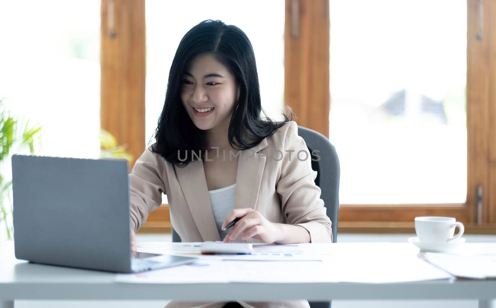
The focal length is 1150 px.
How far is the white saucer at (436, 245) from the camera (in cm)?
256.4
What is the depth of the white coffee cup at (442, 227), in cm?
256.9
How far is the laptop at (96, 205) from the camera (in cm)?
235.9
